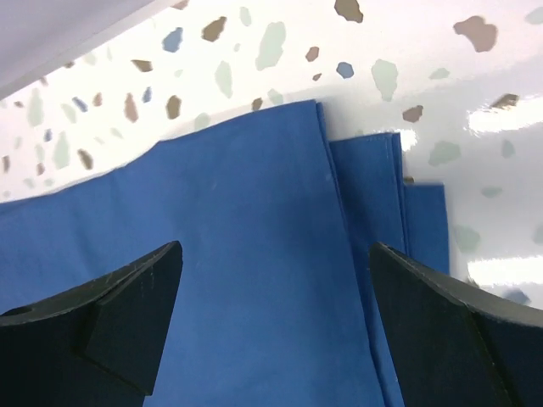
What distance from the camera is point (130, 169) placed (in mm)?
240

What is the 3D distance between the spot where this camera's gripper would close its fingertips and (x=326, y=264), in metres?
0.045

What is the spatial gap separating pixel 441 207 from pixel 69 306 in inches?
6.46

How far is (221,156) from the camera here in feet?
0.658

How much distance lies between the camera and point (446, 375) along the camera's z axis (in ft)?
0.267

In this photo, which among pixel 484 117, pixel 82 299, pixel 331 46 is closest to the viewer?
pixel 82 299

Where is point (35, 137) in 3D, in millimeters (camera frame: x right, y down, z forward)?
(-216, -63, 293)

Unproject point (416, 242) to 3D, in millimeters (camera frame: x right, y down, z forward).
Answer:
(74, 18, 178)

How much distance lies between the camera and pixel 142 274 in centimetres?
10.5

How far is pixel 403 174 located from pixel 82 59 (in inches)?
9.73

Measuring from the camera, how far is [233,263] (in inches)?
8.17

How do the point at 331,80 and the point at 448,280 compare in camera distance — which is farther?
the point at 331,80

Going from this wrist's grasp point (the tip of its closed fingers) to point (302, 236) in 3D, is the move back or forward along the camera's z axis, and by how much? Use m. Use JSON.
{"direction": "forward", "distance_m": 0.037}

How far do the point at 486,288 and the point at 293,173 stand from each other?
0.119m

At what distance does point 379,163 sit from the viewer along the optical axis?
17.7cm

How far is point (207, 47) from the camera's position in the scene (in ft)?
0.682

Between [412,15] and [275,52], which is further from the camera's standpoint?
[275,52]

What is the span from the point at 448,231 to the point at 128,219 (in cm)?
22.1

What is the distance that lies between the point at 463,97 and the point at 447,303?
121 millimetres

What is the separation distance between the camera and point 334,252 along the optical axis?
0.179 m

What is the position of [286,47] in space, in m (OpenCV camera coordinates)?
(0.005, -0.092, 0.189)

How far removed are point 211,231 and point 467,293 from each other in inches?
6.10

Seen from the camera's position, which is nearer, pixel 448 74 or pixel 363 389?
pixel 448 74

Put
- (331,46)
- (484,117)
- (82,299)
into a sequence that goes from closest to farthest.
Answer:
(82,299) < (484,117) < (331,46)

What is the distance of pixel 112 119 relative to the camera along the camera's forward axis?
0.252 meters

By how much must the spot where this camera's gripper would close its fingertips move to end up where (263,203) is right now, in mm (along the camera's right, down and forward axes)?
(-7, -21, 46)

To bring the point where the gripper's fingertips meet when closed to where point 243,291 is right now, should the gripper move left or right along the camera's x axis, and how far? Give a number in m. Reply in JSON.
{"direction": "left", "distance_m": 0.020}
